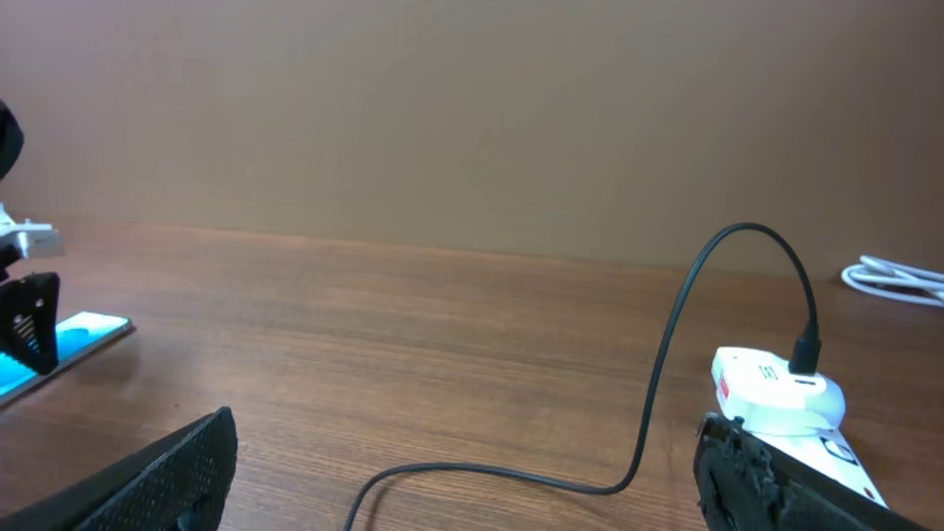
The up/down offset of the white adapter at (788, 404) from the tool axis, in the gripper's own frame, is 13 cm down.
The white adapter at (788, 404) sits 29 cm from the gripper's fingertips.
